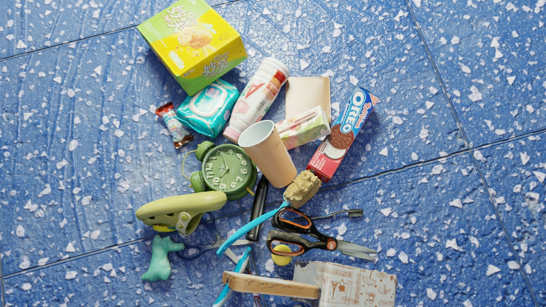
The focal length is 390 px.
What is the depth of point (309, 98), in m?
0.85
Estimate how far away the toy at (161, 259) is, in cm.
77.1
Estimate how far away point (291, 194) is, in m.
0.73
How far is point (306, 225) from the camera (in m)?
0.73
